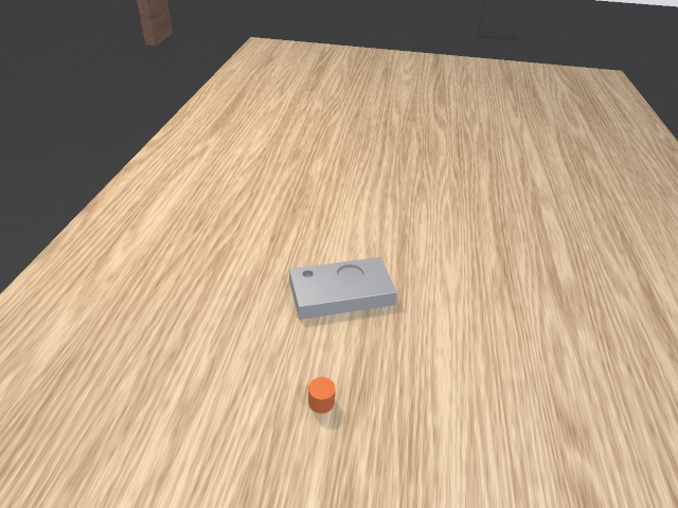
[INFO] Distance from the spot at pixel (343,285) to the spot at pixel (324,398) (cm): 13.3 centimetres
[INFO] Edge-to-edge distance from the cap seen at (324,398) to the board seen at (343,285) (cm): 8.3 centimetres
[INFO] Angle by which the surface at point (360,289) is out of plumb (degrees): 90°
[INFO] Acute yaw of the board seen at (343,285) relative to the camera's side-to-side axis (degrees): 14°
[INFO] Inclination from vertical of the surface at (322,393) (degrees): 88°
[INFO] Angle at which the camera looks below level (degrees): 39°
